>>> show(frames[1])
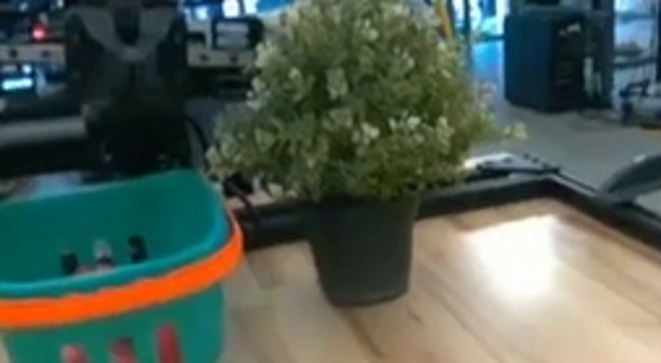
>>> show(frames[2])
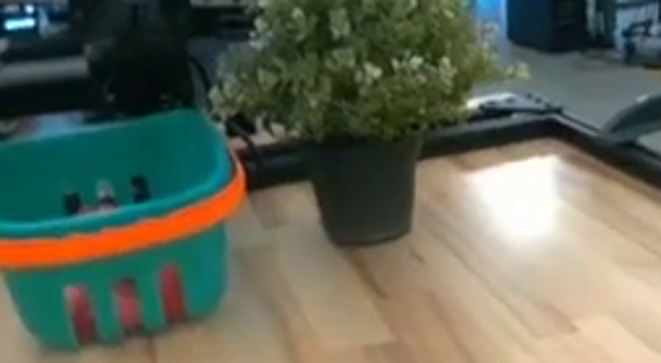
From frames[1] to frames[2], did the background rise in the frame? yes
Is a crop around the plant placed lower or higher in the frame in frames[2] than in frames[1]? higher
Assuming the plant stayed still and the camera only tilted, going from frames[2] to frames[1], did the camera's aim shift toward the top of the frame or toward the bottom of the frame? toward the top of the frame
